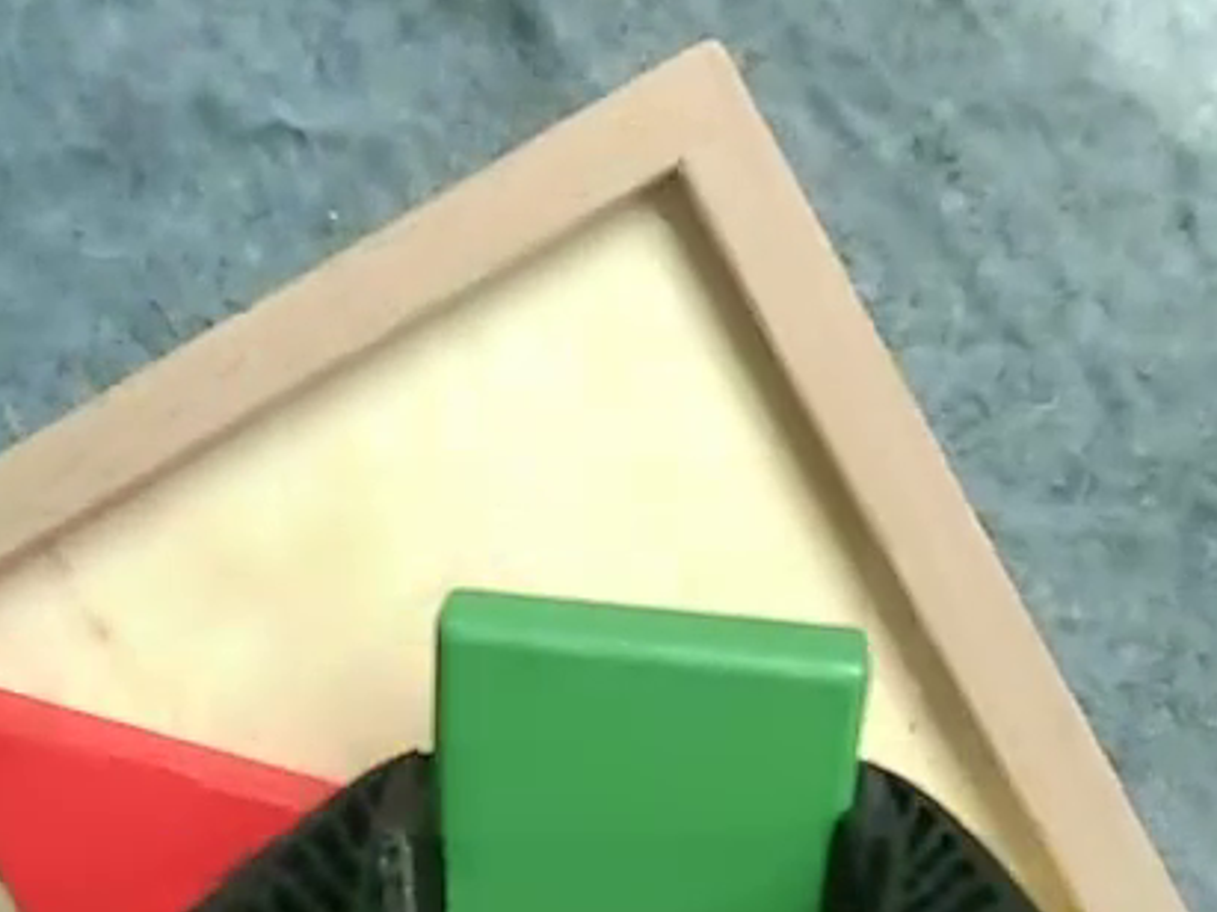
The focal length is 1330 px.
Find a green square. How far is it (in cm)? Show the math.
Location: (646, 789)
Edges: (438, 783), (839, 820)
Size in the image = sqrt((839 - 438)**2 + (820 - 783)**2) = 403 px
True size ~ 3.4 cm
Depth = focal length * true size / size in the image = 1330 * 3.4 / 403 = 11.2 cm
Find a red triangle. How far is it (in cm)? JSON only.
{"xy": [78, 806], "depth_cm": 14.4}
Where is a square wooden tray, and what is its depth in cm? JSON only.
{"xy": [907, 522], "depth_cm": 14.1}
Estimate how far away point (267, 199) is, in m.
0.146
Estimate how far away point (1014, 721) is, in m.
0.143
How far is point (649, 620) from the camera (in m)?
0.113
